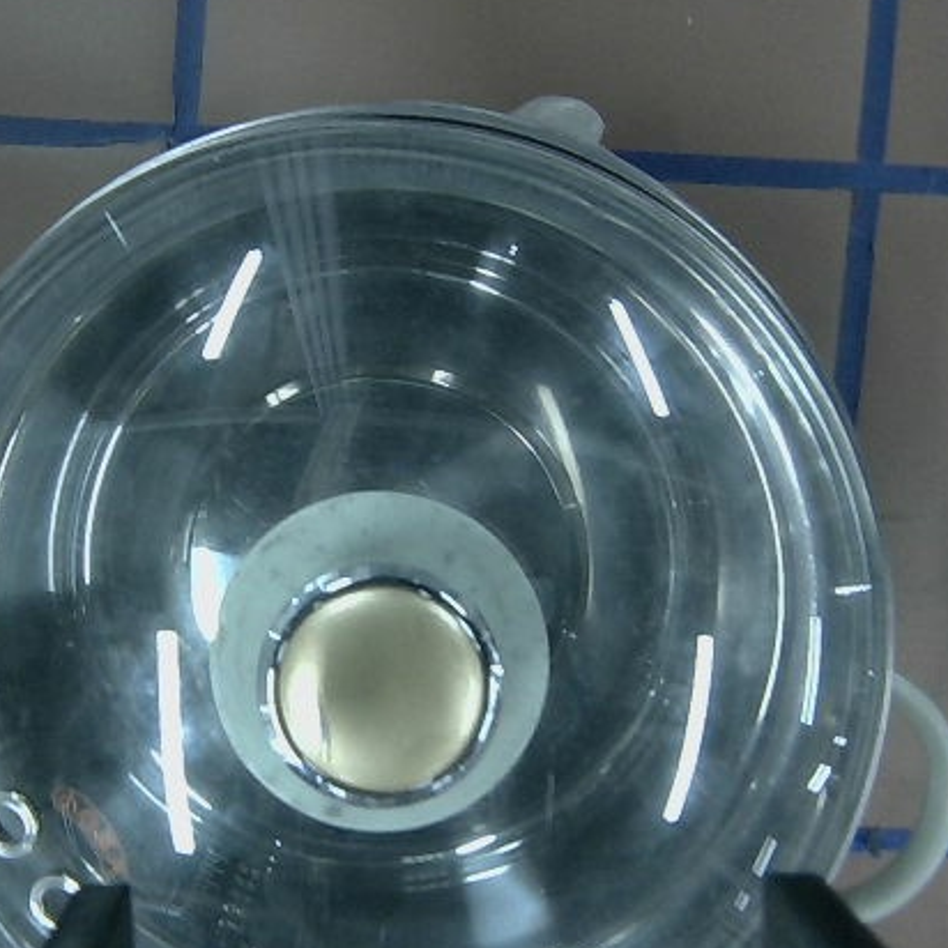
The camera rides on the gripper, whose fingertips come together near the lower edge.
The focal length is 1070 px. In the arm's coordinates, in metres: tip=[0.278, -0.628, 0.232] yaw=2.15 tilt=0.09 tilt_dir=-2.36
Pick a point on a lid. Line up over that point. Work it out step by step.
Lid: at (373, 569)
Where the gripper would land: (428, 812)
Gap right in the image ≈ -0.009 m
Gap up in the image ≈ 0.048 m
Image right, in the arm's axes = (cos(yaw), sin(yaw)) = (cos(2.15), sin(2.15)) = (-0.547, 0.837)
Image up, in the arm's axes = (-sin(yaw), cos(yaw)) = (-0.837, -0.547)
Move = gap right × image right + gap up × image up = -0.009 × (-0.547, 0.837) + 0.048 × (-0.837, -0.547) = (-0.035, -0.034) m
Goal = tip + move = (0.278, -0.628) + (-0.035, -0.034) = (0.243, -0.662) m
Length of the move = √((-0.035)² + (-0.034)²) = 0.049 m
Lined up to begin with (within 0.02 m)? 0.049 ≥ 0.02, so no
